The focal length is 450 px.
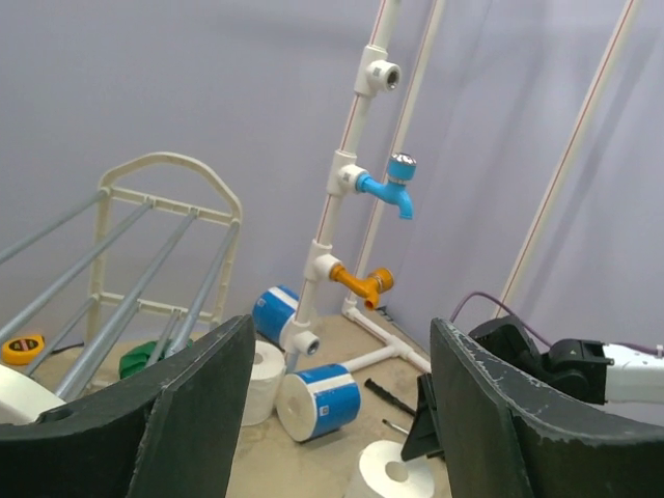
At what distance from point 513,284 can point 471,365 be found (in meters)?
0.98

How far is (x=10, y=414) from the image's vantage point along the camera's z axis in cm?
19.7

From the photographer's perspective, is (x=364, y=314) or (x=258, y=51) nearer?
(x=258, y=51)

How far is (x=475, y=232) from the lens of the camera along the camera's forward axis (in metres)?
1.10

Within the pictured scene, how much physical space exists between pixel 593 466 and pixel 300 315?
2.411ft

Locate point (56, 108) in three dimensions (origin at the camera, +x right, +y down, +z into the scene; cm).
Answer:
(-40.1, -20.5, 67.9)

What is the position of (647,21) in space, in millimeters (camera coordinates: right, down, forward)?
(589, -425, 788)

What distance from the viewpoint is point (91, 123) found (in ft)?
2.33

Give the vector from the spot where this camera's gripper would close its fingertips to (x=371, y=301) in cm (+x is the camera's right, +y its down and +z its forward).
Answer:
(5.7, 5.3, 51.6)

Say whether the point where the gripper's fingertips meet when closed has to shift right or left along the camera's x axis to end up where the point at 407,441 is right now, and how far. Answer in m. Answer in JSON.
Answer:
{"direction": "right", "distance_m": 0.104}

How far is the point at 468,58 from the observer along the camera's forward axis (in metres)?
1.10

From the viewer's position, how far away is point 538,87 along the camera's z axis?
0.96 meters

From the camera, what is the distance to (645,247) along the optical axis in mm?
794

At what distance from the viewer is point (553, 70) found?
929 mm

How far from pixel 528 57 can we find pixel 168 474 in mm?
1115

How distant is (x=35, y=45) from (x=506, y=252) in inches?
37.43

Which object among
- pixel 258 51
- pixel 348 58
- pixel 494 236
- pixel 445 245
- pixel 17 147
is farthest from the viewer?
pixel 445 245

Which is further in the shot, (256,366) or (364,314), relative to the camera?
(364,314)

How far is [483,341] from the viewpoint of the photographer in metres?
0.56

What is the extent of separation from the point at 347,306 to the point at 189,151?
58.6 cm

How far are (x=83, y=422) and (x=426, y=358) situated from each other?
111.1 centimetres

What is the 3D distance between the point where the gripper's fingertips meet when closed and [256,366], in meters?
0.64

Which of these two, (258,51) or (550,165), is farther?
(550,165)

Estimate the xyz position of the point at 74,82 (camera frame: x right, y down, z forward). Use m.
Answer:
(-0.374, -0.242, 0.676)

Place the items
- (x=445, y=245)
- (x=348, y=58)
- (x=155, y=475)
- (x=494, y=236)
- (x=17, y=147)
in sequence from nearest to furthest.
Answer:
(x=155, y=475), (x=17, y=147), (x=348, y=58), (x=494, y=236), (x=445, y=245)

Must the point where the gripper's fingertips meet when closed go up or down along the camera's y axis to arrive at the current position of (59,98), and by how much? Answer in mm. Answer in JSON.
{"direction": "up", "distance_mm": 244}

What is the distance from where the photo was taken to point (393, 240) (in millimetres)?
1232
